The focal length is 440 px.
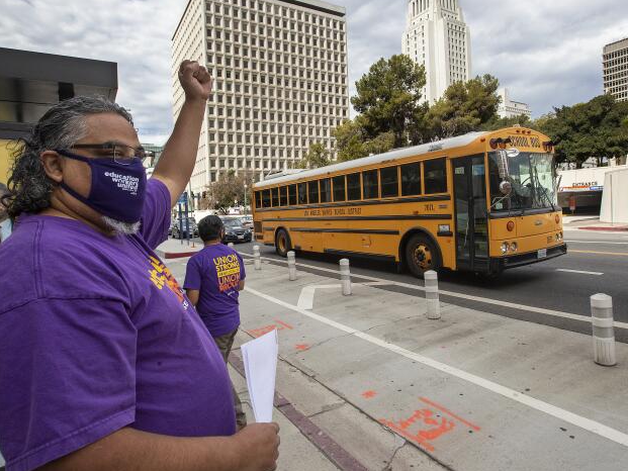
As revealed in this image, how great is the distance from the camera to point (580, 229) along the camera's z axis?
68.7 feet

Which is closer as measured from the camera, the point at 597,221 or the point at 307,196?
the point at 307,196

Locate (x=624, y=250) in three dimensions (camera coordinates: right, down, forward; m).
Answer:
(9.32, 0.45, 12.38)

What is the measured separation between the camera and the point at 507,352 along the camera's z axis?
16.9ft

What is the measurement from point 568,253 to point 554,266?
7.83 ft

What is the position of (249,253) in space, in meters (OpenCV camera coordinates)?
(-2.81, 0.77, 19.97)

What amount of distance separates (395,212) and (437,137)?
22984 millimetres

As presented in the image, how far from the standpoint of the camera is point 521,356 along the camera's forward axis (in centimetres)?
498

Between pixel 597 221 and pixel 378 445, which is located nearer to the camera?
pixel 378 445

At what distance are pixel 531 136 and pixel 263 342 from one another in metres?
8.88

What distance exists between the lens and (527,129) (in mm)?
8763

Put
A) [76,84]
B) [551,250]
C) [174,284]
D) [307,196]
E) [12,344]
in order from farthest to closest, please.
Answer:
[307,196]
[551,250]
[76,84]
[174,284]
[12,344]

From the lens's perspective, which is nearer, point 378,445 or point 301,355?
point 378,445

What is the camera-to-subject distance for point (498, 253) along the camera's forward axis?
8.07 meters

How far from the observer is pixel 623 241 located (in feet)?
48.9

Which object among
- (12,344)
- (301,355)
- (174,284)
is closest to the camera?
(12,344)

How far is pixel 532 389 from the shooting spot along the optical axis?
4.14 meters

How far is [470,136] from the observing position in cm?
871

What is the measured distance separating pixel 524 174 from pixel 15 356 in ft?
30.0

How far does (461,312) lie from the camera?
700 centimetres

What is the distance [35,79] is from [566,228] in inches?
952

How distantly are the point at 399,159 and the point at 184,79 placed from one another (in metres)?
8.36

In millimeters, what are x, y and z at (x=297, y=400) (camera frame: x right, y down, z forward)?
(-148, 1659, 4507)
